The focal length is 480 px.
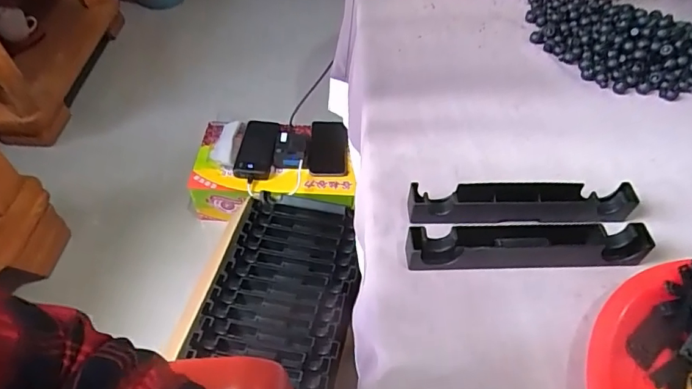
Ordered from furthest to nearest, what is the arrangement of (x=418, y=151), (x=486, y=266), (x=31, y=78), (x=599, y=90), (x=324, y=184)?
(x=31, y=78) → (x=324, y=184) → (x=599, y=90) → (x=418, y=151) → (x=486, y=266)

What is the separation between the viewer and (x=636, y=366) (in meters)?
0.340

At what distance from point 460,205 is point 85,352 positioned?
29.5cm

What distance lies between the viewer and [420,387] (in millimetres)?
329

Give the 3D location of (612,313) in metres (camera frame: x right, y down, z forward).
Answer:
(0.202, 0.091, 0.357)

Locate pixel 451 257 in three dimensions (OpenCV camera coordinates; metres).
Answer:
(0.087, 0.052, 0.392)

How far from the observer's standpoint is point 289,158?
40.56 inches

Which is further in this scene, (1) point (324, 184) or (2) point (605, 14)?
(1) point (324, 184)

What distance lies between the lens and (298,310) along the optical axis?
2.361 ft

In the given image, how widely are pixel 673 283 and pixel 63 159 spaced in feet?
4.074

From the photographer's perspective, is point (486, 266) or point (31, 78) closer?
point (486, 266)

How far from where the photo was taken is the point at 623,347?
346mm

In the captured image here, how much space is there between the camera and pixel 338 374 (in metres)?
0.650

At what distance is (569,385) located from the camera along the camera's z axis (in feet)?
1.087

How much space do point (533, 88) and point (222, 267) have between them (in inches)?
20.59

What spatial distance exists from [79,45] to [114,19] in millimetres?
145

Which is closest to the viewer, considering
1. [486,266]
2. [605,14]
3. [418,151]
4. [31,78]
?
[486,266]

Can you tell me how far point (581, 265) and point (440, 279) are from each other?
121mm

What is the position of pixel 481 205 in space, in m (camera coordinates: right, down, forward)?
(0.118, 0.009, 0.411)

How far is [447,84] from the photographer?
1.888 ft

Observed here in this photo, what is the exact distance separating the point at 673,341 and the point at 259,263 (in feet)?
1.871

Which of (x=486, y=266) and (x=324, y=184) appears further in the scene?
(x=324, y=184)

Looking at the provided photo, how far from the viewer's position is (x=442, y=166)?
0.474m
